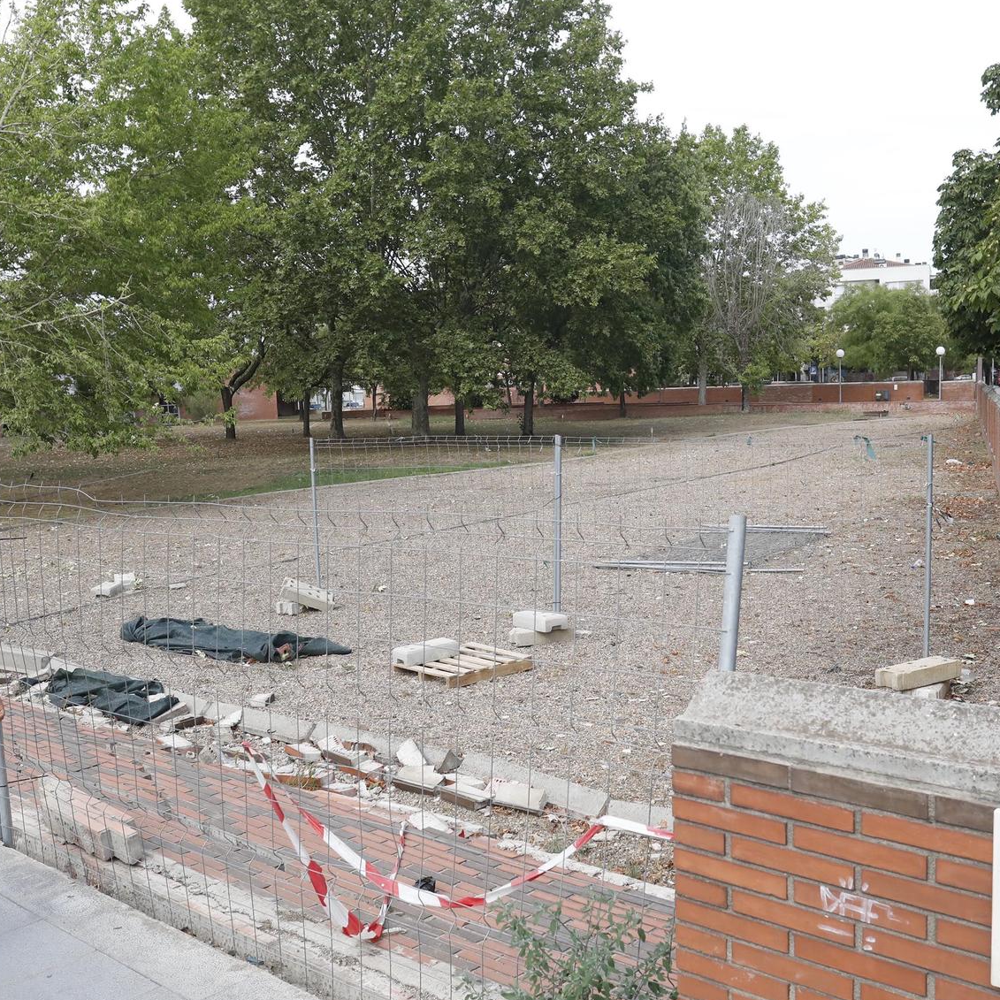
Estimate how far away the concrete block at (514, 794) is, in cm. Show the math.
Opposite edges: (491, 790), (543, 801)
Actual size ~ 29.7 cm
Size in the image = sqrt((543 - 491)**2 + (801 - 790)**2) = 53 px
Focal length ~ 1200 px
Distance from the camera = focal length * actual size / size in the image = 1200 * 29.7 / 53 = 672.5 cm
